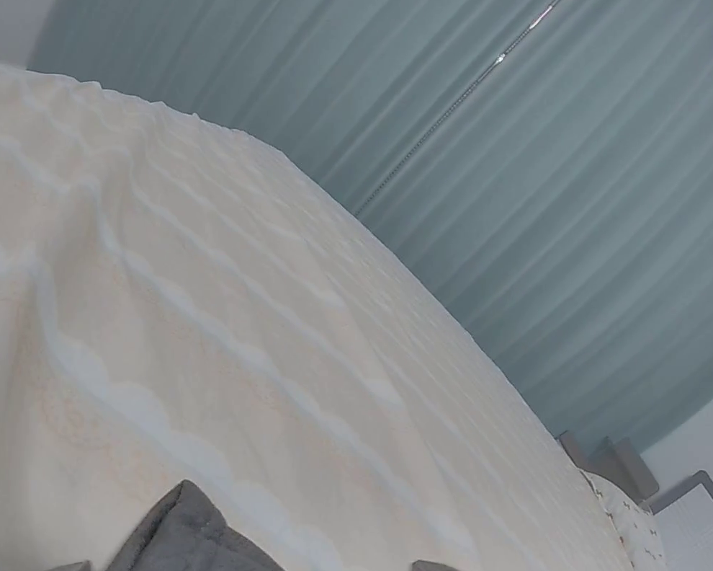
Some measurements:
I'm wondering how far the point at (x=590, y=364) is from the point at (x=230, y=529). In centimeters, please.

About 174.5 centimeters

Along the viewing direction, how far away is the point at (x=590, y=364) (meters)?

About 1.495 meters

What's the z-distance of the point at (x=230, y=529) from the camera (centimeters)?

About 9.7 centimeters

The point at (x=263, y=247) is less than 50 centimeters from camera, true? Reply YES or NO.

YES

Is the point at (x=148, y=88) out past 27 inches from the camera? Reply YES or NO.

YES

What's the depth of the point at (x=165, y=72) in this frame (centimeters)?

About 132.4 centimeters

